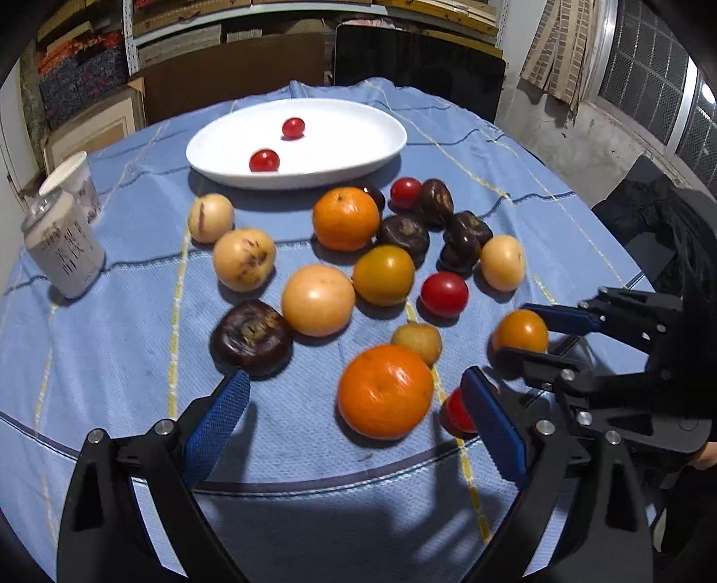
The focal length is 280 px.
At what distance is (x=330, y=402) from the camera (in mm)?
140

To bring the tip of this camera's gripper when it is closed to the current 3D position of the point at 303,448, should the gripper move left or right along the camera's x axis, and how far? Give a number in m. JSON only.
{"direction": "left", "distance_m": 0.026}

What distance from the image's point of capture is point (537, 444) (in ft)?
0.192

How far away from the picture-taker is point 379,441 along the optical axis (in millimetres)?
129

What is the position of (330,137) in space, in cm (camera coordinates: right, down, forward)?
(-3.1, -20.5, 31.4)

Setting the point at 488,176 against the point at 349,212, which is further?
the point at 488,176

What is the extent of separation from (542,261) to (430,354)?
0.176 m

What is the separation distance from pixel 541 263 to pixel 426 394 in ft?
0.629

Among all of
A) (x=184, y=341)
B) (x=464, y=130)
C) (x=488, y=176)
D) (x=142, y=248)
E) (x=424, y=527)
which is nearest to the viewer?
(x=424, y=527)

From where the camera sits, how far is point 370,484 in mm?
115

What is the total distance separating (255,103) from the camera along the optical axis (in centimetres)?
41.9

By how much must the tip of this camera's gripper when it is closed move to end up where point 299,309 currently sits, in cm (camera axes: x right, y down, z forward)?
(-2.9, -2.8, 1.5)

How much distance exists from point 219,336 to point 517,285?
20.0 cm

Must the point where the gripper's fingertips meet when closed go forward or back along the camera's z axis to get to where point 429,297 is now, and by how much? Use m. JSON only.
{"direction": "forward", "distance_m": 0.036}

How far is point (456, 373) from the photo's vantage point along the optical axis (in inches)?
6.12

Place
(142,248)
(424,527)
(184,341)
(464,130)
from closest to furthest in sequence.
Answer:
(424,527)
(184,341)
(142,248)
(464,130)

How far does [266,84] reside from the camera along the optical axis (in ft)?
2.966

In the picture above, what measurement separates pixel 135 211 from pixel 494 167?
16.43 inches

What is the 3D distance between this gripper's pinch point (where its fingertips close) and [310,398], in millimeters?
33

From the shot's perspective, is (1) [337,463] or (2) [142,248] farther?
(2) [142,248]

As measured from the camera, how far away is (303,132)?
296 millimetres

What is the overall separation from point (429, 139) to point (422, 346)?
1.136 feet

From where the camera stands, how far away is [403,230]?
192 millimetres

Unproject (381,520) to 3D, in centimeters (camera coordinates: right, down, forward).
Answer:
(1.3, 11.2, 10.3)

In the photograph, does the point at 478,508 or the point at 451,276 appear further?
the point at 451,276

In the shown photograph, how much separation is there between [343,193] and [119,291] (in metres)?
0.195

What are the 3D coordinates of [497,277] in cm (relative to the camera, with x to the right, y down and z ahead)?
(10.2, -1.3, 17.9)
